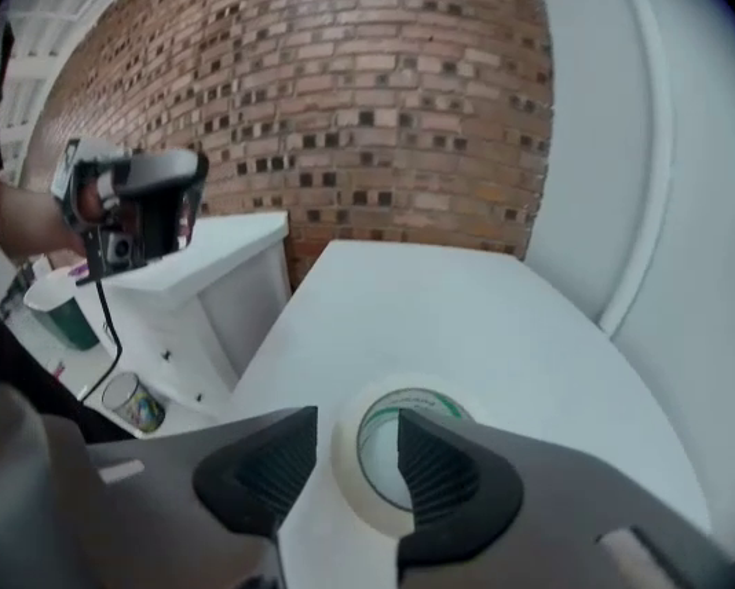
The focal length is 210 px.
**Question:** So which is further, pixel x=514, y=421 or pixel x=390, y=120?
**Answer:** pixel x=390, y=120

**Question:** Distance of pixel x=186, y=410 from the lens?
**Answer:** 60.2 cm

**Question:** Out of pixel x=295, y=238 and pixel x=538, y=288, which one is the farther away?
**Answer:** pixel x=295, y=238

